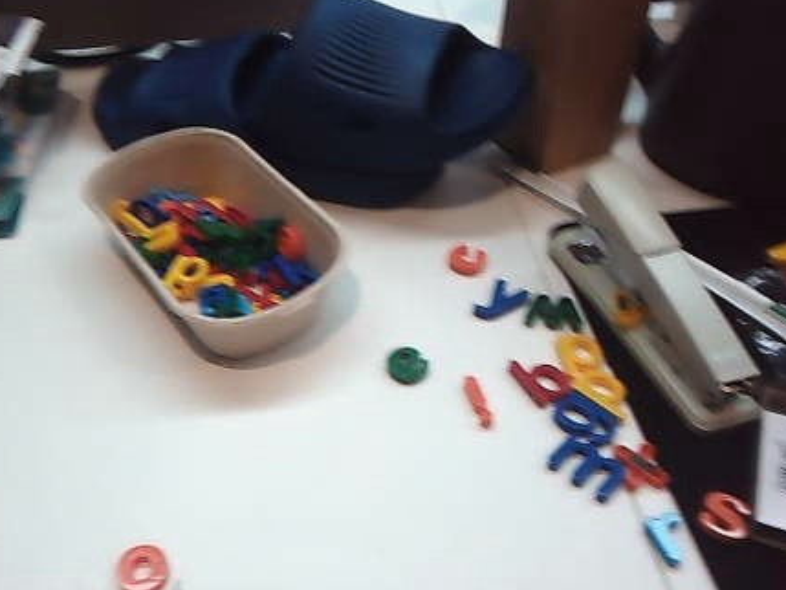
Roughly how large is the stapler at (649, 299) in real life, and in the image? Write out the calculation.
Actual size ≈ 15.2 cm
Edges: (579, 195), (733, 425)
Size in the image = √((733 − 579)² + (425 − 195)²) = 277 px
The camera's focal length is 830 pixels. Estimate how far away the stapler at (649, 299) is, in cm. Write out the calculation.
Depth = focal length × actual size ÷ size in the image = 830 × 15.2 ÷ 277 = 45.5 cm
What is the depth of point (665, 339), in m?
0.451
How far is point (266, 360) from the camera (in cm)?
48.5
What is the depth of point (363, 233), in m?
0.559
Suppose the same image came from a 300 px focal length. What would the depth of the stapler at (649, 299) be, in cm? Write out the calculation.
Depth = focal length × actual size ÷ size in the image = 300 × 15.2 ÷ 277 = 16.5 cm
